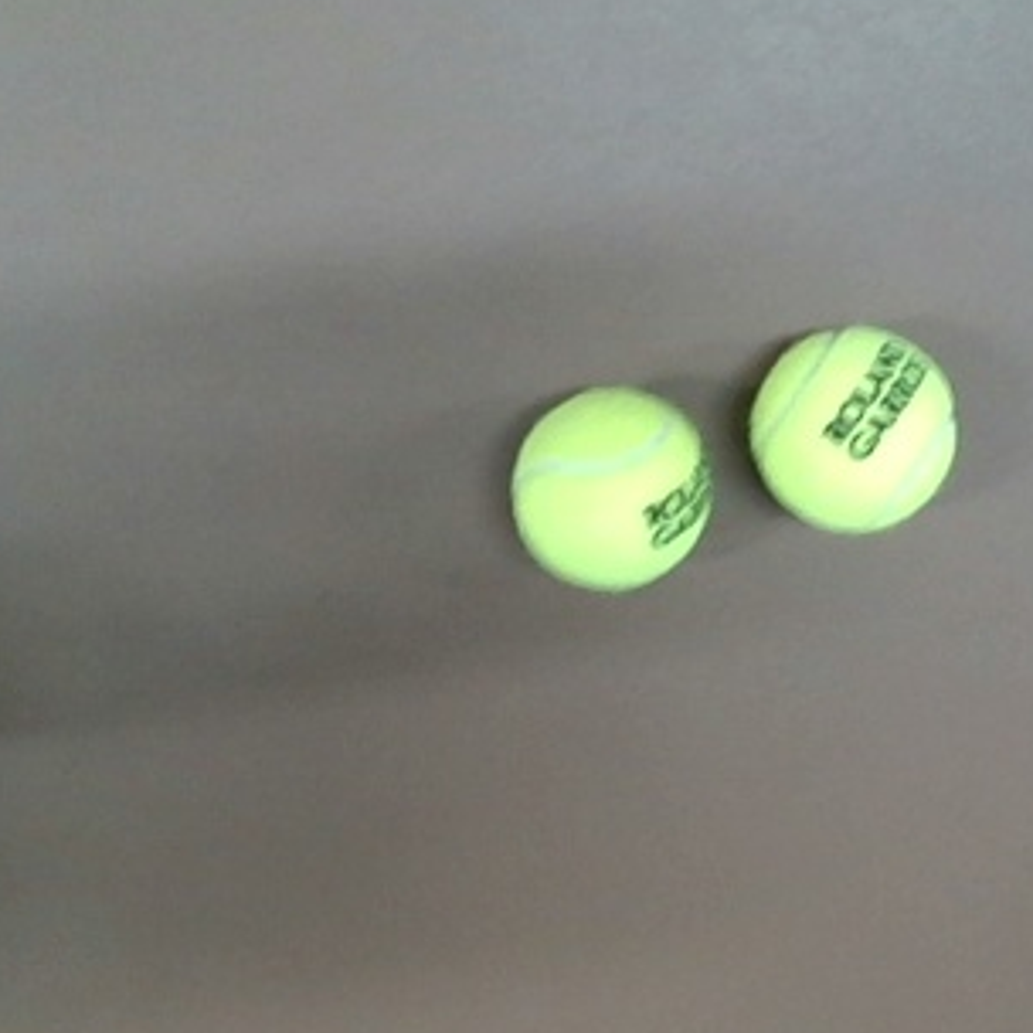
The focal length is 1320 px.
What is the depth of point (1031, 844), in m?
0.548
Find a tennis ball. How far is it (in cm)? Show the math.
Pixel: (613, 487)
Endpoints: (613, 389), (613, 589)
Span in pixels = 589 − 389 = 200 px
Physical span ≈ 6.7 cm
Distance = focal length × physical span ÷ span in pixels = 1320 × 6.7 ÷ 200 = 44.2 cm
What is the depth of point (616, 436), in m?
0.430
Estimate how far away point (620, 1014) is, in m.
0.575
